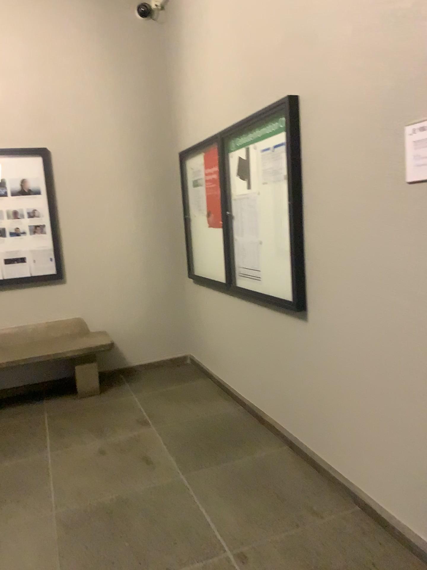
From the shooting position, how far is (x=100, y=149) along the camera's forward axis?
4.22 m

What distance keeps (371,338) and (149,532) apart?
4.45ft

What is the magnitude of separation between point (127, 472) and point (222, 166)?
211cm

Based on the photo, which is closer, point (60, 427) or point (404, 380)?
point (404, 380)

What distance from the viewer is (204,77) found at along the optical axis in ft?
11.9

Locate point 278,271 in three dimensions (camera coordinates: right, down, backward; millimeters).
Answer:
(398, -43, -2879)

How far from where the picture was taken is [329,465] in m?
2.52

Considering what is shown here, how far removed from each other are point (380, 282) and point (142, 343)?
9.68 ft

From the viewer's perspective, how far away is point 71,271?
423 cm

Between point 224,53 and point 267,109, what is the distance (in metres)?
0.80

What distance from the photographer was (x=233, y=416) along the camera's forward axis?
339 cm

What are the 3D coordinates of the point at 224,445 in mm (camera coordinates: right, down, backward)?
(75, 1039, -2957)

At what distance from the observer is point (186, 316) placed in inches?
184

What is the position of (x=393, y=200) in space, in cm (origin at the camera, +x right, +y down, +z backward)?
(71, -31, -187)

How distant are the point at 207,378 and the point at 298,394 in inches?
61.4

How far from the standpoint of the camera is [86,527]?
2258 millimetres

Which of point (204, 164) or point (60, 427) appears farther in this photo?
point (204, 164)

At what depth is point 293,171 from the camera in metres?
2.44

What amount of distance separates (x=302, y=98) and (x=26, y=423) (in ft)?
9.62

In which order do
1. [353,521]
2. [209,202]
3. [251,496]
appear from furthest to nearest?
[209,202], [251,496], [353,521]

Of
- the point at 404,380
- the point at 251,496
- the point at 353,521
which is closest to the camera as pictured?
the point at 404,380

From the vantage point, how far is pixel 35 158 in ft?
13.2

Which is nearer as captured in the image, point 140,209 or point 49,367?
point 49,367
